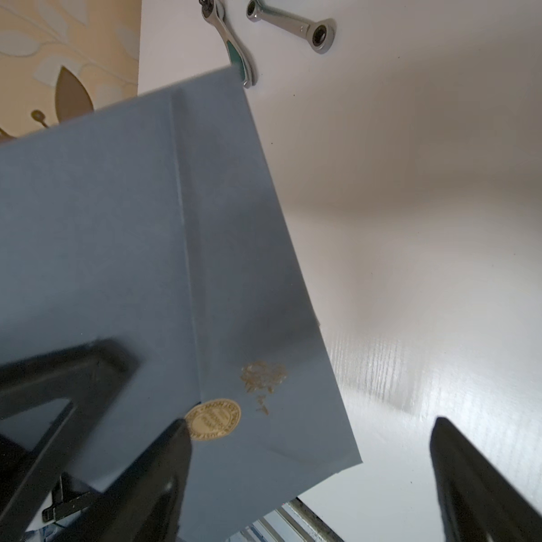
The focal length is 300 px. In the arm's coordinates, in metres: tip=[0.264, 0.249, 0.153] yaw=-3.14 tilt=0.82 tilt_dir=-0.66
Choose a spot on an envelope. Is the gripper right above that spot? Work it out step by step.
Envelope: at (54, 235)
Going straight down, the gripper lands at: (448, 349)
Gap right in the image ≈ -0.047 m
Gap up in the image ≈ 0.057 m
Image right, in the arm's axes = (cos(yaw), sin(yaw)) = (cos(-3.14), sin(-3.14)) = (-1.000, -0.002)
Image up, in the arm's axes = (-sin(yaw), cos(yaw)) = (0.002, -1.000)
Move = gap right × image right + gap up × image up = -0.047 × (-1.000, -0.002) + 0.057 × (0.002, -1.000) = (0.047, -0.057) m
Target = tip + move = (0.264, 0.249) + (0.047, -0.057) = (0.311, 0.192) m
Distance to move = √(0.047² + (-0.057)²) = 0.074 m
Lined up (within 0.02 m)? 0.074 ≥ 0.02, so no
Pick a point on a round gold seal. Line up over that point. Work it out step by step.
Round gold seal: at (212, 419)
Going straight down, the gripper lands at: (448, 349)
Gap right in the image ≈ -0.059 m
Gap up in the image ≈ -0.015 m
Image right, in the arm's axes = (cos(yaw), sin(yaw)) = (cos(-3.14), sin(-3.14)) = (-1.000, -0.002)
Image up, in the arm's axes = (-sin(yaw), cos(yaw)) = (0.002, -1.000)
Move = gap right × image right + gap up × image up = -0.059 × (-1.000, -0.002) + (-0.015) × (0.002, -1.000) = (0.059, 0.015) m
Target = tip + move = (0.264, 0.249) + (0.059, 0.015) = (0.323, 0.264) m
Distance to move = √(0.059² + 0.015²) = 0.061 m
Lined up already (within 0.02 m)? 0.061 ≥ 0.02, so no
